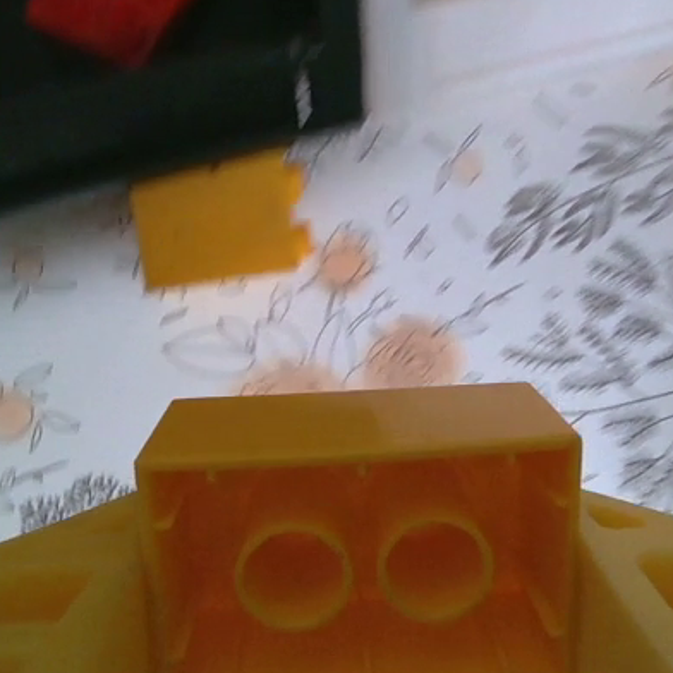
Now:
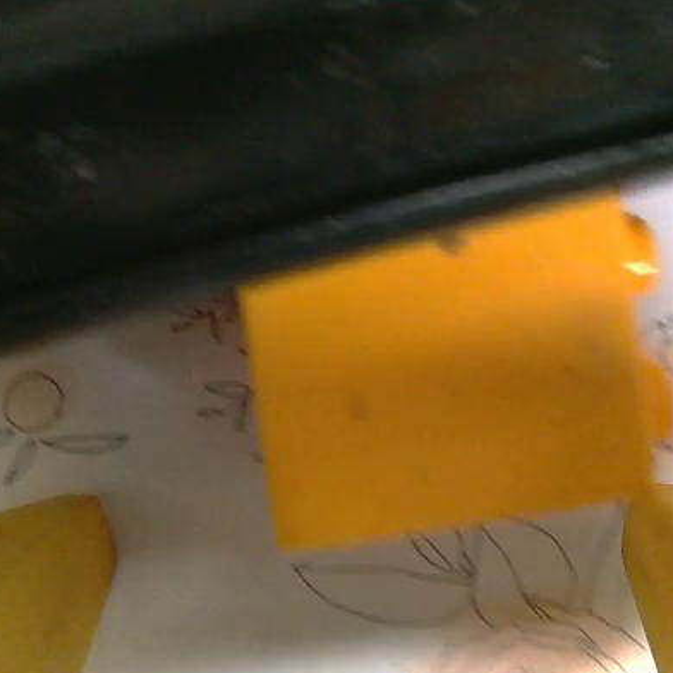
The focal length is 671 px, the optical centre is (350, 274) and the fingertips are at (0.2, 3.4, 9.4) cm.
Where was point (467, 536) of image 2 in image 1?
[250, 331]
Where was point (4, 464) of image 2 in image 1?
[12, 298]
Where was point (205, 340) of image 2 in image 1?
[116, 235]
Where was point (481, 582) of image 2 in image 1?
[258, 352]
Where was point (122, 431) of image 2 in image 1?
[73, 280]
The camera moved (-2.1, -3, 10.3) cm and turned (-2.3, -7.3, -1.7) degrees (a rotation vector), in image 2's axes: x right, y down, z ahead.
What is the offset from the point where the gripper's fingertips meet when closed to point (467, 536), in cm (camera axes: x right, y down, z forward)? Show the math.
Same point in image 1: (250, 331)
Lens distortion: small
Corrected for the turn = (250, 331) rotated by (2.3, 7.3, 1.7) degrees = (335, 302)
Parallax in y = 302 - 536 = -234 px
Pixels from centre = 302 - 274 = 28 px
Depth = (focal length * move down - pixels from centre * move ahead) / parallax = (671 * (-3) - 28 * 10.3) / (-234) = (-2013 - 288.4) / (-234) = -2301.4 / (-234) = 9.8 cm
Right of the camera = (x - centre x) * depth / focal length = (467 - 350) * 9.8 / 671 = 1.7 cm
Down from the camera = (y - centre y) * depth / focal length = (536 - 274) * 9.8 / 671 = 3.8 cm
Offset = (right, down, depth) - fingertips = (1.7, 3.8, 9.8) - (0.2, 3.4, 9.4) = (1.5, 0.4, 0.4) cm
Between the fingers? yes
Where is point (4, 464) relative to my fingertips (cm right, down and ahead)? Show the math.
Same point in image 1: (12, 298)
Lens distortion: small
Corrected for the turn = (12, 298) rotated by (2.3, 7.3, 1.7) degrees = (113, 262)
Parallax in y = 262 - 464 = -202 px
Pixels from centre = 262 - 274 = -12 px
Depth = (focal length * move down - pixels from centre * move ahead) / parallax = (671 * (-3) - (-12) * 10.3) / (-202) = (-2013 - (-123.6)) / (-202) = -1889.4 / (-202) = 9.4 cm
Right of the camera = (x - centre x) * depth / focal length = (4 - 350) * 9.4 / 671 = -4.8 cm
Down from the camera = (y - centre y) * depth / focal length = (464 - 274) * 9.4 / 671 = 2.7 cm
Offset = (right, down, depth) - fingertips = (-4.8, 2.7, 9.4) - (0.2, 3.4, 9.4) = (-5.0, -0.7, 0.0) cm
Between the fingers? no
